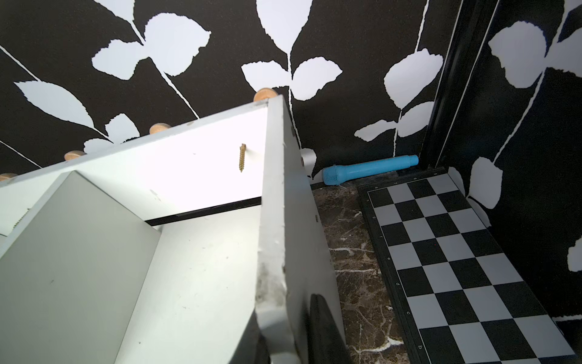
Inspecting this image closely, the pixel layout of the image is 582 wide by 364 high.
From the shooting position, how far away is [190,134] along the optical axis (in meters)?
0.15

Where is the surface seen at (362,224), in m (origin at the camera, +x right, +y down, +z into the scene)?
(0.165, 0.076, 0.450)

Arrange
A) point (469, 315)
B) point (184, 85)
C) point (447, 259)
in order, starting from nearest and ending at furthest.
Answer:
point (469, 315) < point (447, 259) < point (184, 85)

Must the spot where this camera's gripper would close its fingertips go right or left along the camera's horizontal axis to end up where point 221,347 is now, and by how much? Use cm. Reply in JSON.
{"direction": "left", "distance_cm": 5.9}

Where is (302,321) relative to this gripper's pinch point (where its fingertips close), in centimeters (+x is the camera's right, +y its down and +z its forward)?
(0.0, -0.6, -2.1)

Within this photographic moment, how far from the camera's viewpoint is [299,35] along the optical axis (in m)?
0.32

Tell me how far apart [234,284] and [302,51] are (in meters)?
0.33

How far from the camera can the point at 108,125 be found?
1.348ft

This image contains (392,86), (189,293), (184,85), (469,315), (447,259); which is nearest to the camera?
(189,293)

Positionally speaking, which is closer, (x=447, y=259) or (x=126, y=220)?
(x=126, y=220)

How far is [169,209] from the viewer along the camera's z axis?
214 mm

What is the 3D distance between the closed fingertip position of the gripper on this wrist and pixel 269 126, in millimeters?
92

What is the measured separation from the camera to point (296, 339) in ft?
0.21

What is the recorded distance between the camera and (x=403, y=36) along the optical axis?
32.5 cm

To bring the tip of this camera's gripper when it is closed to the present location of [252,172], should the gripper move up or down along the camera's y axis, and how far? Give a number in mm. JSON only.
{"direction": "up", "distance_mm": 63}

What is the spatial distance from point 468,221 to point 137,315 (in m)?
0.49

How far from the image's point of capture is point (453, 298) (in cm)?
30.3

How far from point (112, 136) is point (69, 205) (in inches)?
13.76

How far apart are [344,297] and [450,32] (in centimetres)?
45.2

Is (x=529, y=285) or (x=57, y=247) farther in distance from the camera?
(x=529, y=285)

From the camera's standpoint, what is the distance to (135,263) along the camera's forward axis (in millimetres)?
211

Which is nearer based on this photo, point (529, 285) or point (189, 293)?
point (189, 293)

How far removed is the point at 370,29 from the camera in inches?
12.46

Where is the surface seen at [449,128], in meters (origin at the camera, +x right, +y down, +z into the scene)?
(0.337, -0.114, 0.426)

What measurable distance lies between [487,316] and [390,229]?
163mm

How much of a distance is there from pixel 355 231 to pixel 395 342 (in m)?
0.19

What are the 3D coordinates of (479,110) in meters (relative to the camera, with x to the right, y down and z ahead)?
(0.326, -0.122, 0.346)
